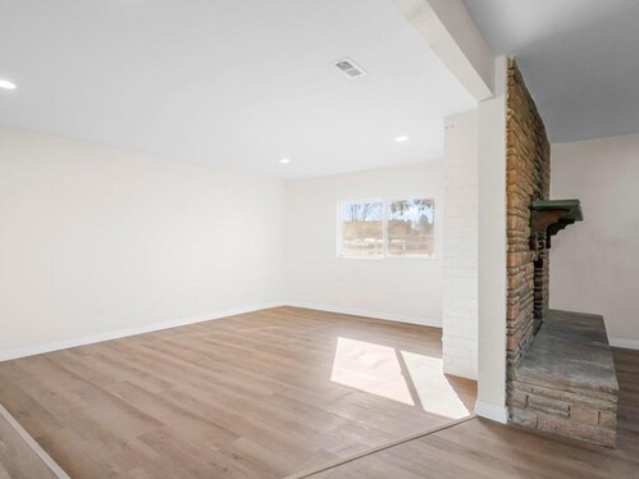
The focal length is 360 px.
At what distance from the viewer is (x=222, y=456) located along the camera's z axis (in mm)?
2118

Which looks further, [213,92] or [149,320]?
[149,320]

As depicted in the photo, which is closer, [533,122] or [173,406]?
[173,406]

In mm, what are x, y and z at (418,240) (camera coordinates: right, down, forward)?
(1578, 14, 6073)

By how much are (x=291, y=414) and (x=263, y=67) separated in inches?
102

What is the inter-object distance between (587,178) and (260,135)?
428cm

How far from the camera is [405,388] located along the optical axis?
10.8ft

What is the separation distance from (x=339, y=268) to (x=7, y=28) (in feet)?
18.5

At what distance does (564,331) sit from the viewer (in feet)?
12.3

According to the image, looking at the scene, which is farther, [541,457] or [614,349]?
[614,349]

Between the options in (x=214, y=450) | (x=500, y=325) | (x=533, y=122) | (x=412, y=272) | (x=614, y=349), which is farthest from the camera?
(x=412, y=272)

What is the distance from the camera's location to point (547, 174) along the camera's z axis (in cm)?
481

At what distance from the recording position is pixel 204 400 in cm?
288

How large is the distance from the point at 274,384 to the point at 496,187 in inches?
96.5

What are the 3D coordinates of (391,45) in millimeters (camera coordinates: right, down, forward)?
(451, -1259, 2399)

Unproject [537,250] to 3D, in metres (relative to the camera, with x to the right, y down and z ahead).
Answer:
(2.02, 0.10, 3.61)

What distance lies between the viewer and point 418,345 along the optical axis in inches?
185

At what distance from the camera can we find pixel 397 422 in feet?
8.75

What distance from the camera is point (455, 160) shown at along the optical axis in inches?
151

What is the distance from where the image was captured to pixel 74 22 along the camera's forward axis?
1.98m

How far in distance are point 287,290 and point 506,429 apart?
5354 millimetres

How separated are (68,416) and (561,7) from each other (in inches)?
164

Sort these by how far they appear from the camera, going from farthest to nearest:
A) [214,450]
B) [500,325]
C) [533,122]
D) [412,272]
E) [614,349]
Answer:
[412,272] → [614,349] → [533,122] → [500,325] → [214,450]
